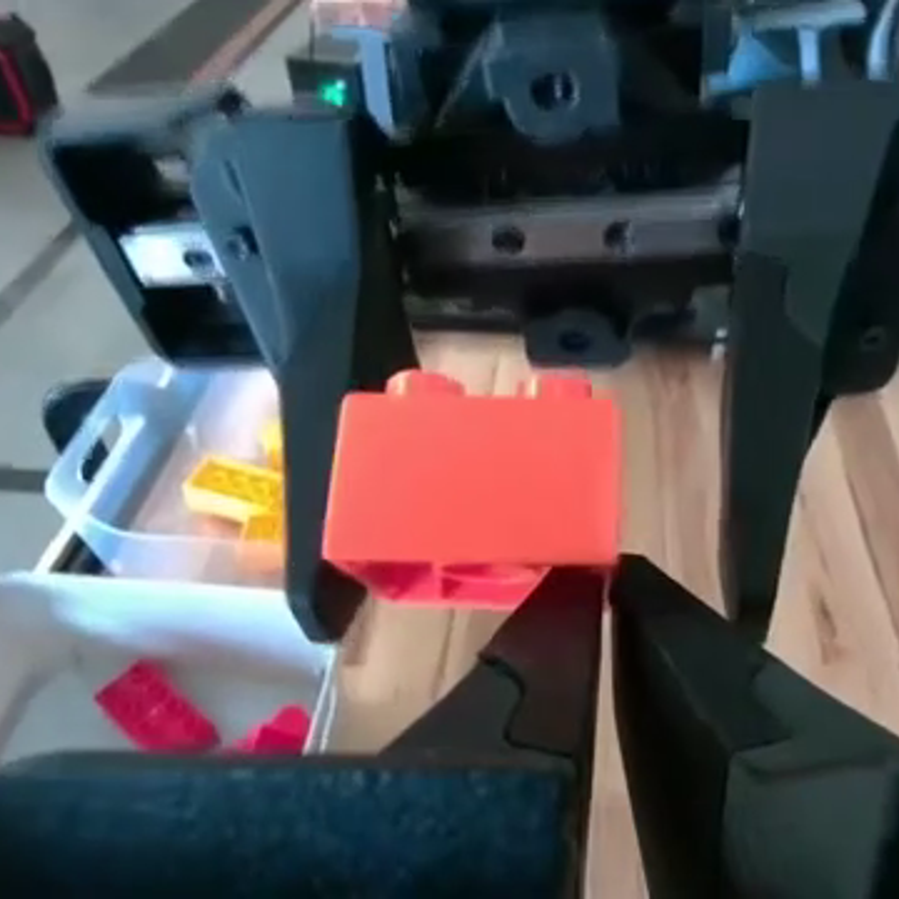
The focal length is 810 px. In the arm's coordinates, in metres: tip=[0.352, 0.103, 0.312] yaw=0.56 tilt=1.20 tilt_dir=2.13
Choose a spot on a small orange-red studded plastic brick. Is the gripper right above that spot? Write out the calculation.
Small orange-red studded plastic brick: pixel (475, 488)
Where the gripper would land: (612, 597)
Gap right in the image ≈ -0.018 m
Gap up in the image ≈ 0.004 m
Image right, in the arm's axes = (cos(yaw), sin(yaw)) = (cos(0.56), sin(0.56)) = (0.847, 0.531)
Image up, in the arm's axes = (-sin(yaw), cos(yaw)) = (-0.531, 0.847)
Move = gap right * image right + gap up * image up = -0.018 * (0.847, 0.531) + 0.004 * (-0.531, 0.847) = (-0.017, -0.006) m
Target = tip + move = (0.352, 0.103) + (-0.017, -0.006) = (0.335, 0.097) m
Length of the move = sqrt((-0.017)^2 + (-0.006)^2) = 0.018 m
Lined up (within 0.02 m)? 0.018 < 0.02, so yes
